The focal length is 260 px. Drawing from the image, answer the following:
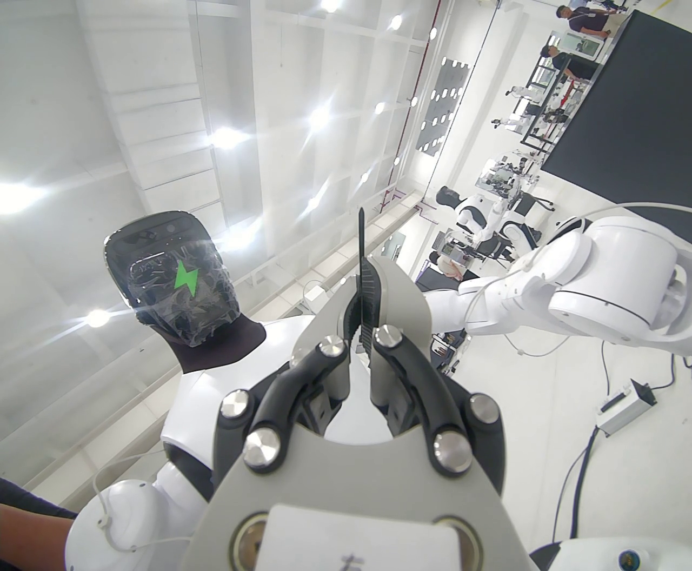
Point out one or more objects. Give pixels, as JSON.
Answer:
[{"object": "zip tie", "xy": [361, 238]}]

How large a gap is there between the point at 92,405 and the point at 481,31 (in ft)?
26.060

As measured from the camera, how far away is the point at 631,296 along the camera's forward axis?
0.190m

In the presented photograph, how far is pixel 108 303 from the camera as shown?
2.512m

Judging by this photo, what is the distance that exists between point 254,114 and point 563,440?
3.911 meters

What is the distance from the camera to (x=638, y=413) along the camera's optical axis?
1029mm

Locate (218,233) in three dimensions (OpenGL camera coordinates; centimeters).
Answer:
(-188.4, 51.3, -341.7)

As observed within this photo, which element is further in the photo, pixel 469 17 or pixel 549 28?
pixel 469 17

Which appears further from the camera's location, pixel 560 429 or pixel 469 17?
pixel 469 17

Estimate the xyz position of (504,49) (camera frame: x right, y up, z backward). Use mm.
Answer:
(2444, 3746, -4175)

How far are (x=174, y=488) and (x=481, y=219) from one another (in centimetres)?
204.1

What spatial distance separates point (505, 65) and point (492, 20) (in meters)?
0.742

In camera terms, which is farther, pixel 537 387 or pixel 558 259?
pixel 537 387

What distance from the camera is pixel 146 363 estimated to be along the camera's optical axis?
311.7 cm

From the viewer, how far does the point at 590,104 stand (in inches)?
37.15

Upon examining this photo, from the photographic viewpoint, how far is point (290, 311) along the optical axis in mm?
4108

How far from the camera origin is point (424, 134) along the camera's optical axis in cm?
578.3

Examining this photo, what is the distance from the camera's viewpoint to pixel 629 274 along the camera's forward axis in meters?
0.195
